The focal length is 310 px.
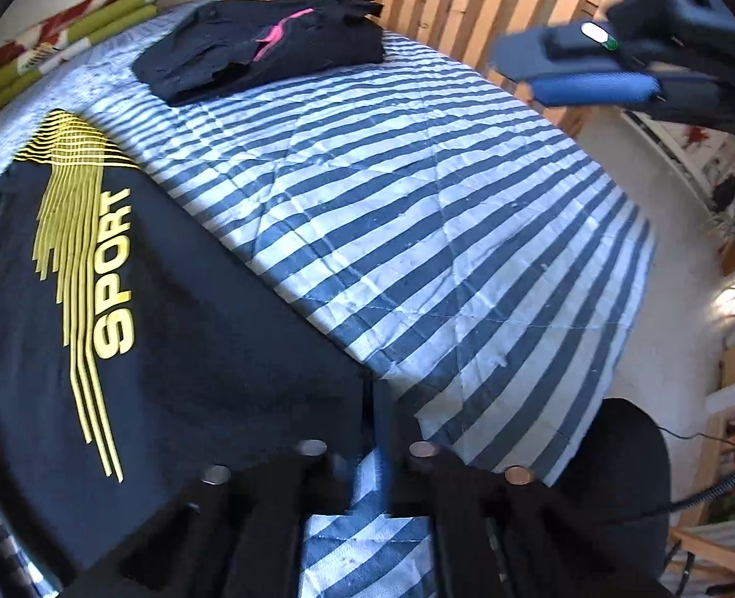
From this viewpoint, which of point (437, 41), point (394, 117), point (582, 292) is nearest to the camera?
point (582, 292)

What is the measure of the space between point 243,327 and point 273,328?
0.01 meters

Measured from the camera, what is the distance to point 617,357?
0.519ft

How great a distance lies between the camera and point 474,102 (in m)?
0.29

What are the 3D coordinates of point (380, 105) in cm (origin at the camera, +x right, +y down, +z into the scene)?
(1.2, -17.7, 24.4)

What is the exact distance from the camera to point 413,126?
0.23 meters

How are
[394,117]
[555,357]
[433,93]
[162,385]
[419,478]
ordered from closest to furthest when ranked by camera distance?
1. [419,478]
2. [162,385]
3. [555,357]
4. [394,117]
5. [433,93]

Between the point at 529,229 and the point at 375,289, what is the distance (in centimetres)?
12.9

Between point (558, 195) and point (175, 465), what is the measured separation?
1.073 ft

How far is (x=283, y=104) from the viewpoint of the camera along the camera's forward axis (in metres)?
0.23

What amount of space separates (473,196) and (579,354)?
0.418 feet

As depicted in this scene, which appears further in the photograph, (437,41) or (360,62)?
(437,41)

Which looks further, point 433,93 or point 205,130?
point 433,93

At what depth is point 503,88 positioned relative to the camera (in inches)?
13.83

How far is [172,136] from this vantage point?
192mm

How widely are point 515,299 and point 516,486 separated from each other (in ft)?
0.40

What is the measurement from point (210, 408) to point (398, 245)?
0.409ft

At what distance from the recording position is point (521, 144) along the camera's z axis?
0.26 metres

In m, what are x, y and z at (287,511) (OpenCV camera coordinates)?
(-0.018, 0.047, 0.055)

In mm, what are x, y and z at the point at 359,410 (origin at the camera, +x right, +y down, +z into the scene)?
(-3, 39, 103)

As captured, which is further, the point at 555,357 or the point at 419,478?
the point at 555,357

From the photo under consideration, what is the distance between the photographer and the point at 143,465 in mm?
92

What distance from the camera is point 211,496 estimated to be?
56mm
